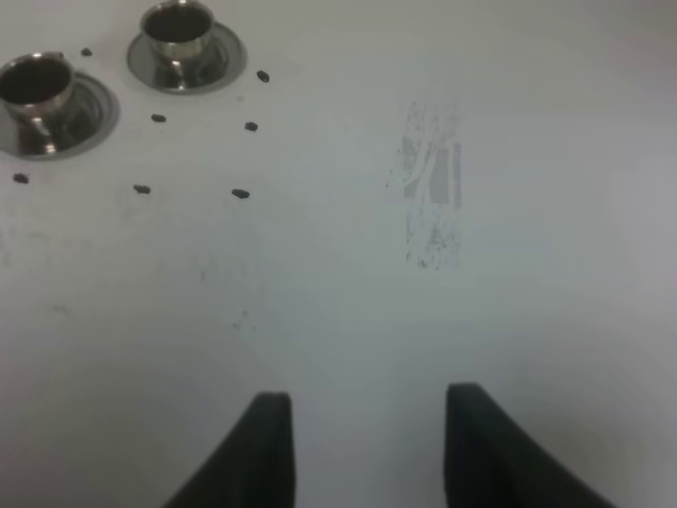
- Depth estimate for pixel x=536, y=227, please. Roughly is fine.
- 452mm.
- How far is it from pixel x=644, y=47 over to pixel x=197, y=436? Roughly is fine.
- 496mm.
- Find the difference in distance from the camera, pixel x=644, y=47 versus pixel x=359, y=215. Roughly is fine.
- 118mm.
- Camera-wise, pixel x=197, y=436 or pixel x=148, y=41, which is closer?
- Pixel x=197, y=436.
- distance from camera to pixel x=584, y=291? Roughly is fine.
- 423mm.
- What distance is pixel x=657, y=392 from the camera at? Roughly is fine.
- 385mm.
